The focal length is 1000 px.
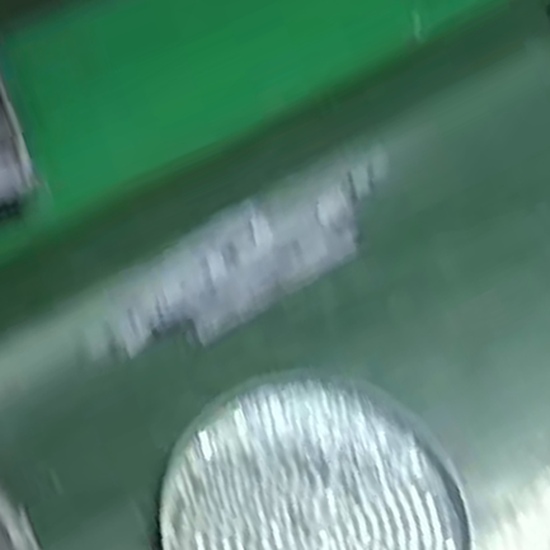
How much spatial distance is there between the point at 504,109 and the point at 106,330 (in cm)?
23.9

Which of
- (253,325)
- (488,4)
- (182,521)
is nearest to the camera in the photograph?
(182,521)

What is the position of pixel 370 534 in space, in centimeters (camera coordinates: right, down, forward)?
(3.6, 9.8, 38.7)

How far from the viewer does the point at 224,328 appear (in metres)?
0.434

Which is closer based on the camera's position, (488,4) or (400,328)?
(400,328)

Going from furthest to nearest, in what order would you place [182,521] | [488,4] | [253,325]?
1. [488,4]
2. [253,325]
3. [182,521]

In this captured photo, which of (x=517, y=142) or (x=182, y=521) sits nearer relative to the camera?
(x=182, y=521)

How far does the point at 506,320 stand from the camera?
45.6 cm

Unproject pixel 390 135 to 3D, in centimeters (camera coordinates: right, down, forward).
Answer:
(5.8, -7.0, 49.9)

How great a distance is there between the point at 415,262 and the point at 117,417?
0.506ft

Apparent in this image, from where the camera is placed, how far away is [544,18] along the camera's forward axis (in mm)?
552

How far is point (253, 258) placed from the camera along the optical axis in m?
0.448

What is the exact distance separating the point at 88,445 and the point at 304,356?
3.88 inches

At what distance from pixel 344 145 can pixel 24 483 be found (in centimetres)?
22.3

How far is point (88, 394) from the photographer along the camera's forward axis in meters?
0.408

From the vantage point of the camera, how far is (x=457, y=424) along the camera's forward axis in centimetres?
42.2

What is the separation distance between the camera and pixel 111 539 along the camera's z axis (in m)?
0.381

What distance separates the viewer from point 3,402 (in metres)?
0.396

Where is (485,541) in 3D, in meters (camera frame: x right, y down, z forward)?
(0.082, 0.103, 0.397)

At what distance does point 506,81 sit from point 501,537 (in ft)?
0.807

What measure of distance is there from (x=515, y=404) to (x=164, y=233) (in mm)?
168

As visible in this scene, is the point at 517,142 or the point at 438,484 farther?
the point at 517,142

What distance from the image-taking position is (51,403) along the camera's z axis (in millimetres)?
402
